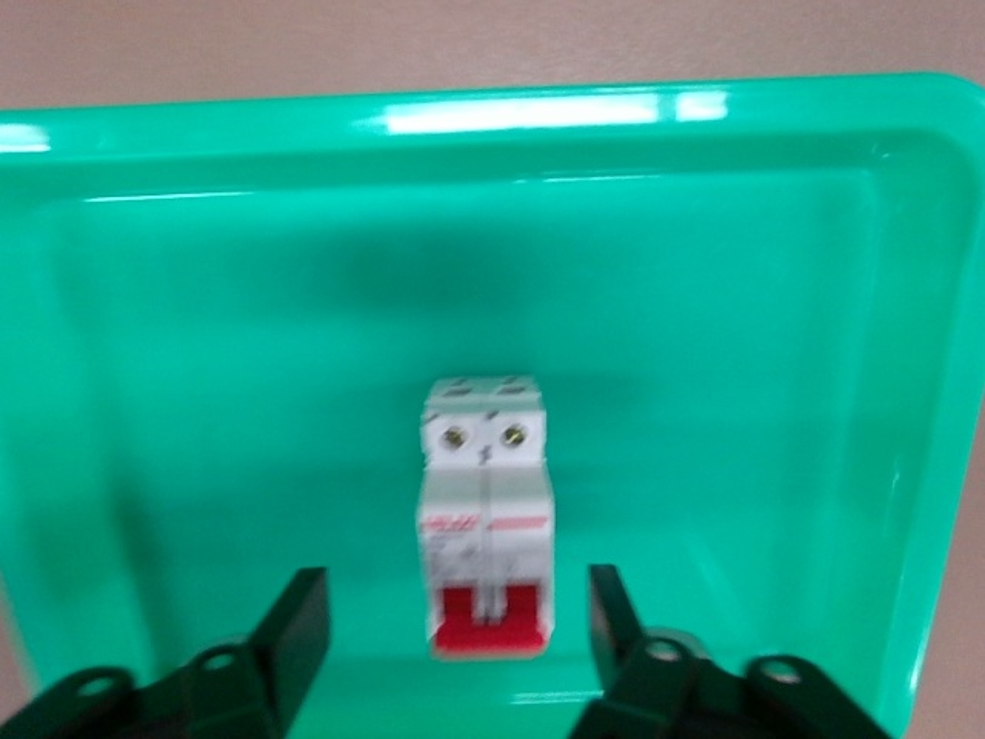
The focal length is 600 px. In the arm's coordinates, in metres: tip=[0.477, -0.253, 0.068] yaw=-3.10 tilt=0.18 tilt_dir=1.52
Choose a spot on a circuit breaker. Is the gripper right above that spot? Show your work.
Circuit breaker: pixel (488, 518)
Where the gripper would land: (457, 587)
Offset right in the picture ≈ 0.009 m
Offset up in the picture ≈ 0.022 m
Picture right, in the arm's axes = (cos(yaw), sin(yaw)) = (cos(-3.10), sin(-3.10)) = (-0.999, -0.042)
Picture up, in the arm's axes = (-sin(yaw), cos(yaw)) = (0.042, -0.999)
Move = offset right · picture right + offset up · picture up = 0.009 · (-0.999, -0.042) + 0.022 · (0.042, -0.999) = (-0.008, -0.022) m
Goal = tip + move = (0.477, -0.253) + (-0.008, -0.022) = (0.469, -0.275) m
Distance to move = √((-0.008)² + (-0.022)²) = 0.023 m
Lined up (within 0.02 m)? 0.023 ≥ 0.02, so no
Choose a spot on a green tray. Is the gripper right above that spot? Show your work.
Green tray: pixel (493, 110)
Where the gripper would land: (457, 587)
Offset right in the picture ≈ 0.011 m
Offset up in the picture ≈ 0.126 m
Picture right, in the arm's axes = (cos(yaw), sin(yaw)) = (cos(-3.10), sin(-3.10)) = (-0.999, -0.042)
Picture up, in the arm's axes = (-sin(yaw), cos(yaw)) = (0.042, -0.999)
Move = offset right · picture right + offset up · picture up = 0.011 · (-0.999, -0.042) + 0.126 · (0.042, -0.999) = (-0.006, -0.126) m
Goal = tip + move = (0.477, -0.253) + (-0.006, -0.126) = (0.471, -0.379) m
Distance to move = √((-0.006)² + (-0.126)²) = 0.126 m
Lined up (within 0.02 m)? 0.126 ≥ 0.02, so no
